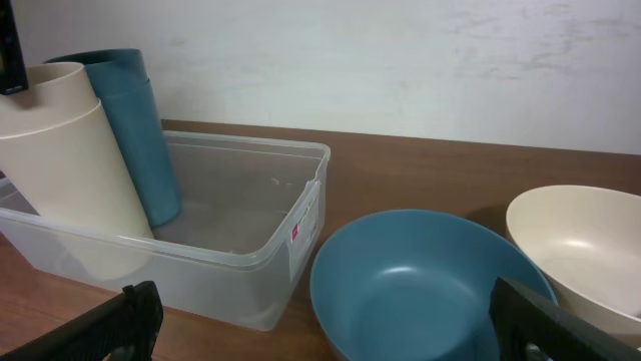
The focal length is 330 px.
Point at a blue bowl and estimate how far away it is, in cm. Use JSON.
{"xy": [411, 265], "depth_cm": 31.0}
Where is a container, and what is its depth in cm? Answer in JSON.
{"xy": [223, 267], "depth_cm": 22.5}
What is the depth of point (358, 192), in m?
0.454
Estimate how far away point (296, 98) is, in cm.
64.0
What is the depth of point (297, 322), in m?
0.282
